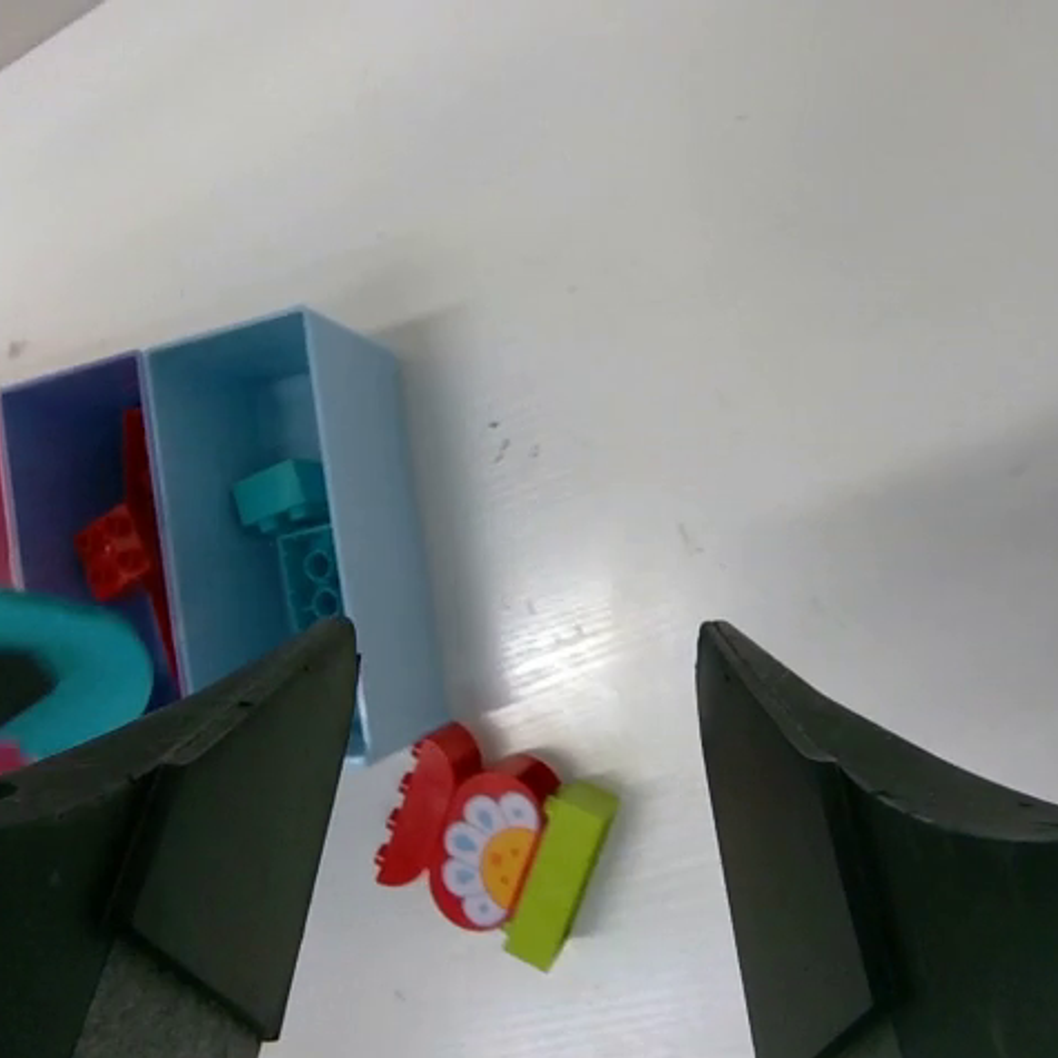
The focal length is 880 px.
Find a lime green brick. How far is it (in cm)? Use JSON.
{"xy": [578, 811], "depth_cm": 32.2}
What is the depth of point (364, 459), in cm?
33.8
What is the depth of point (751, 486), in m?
0.339
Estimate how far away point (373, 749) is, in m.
0.304
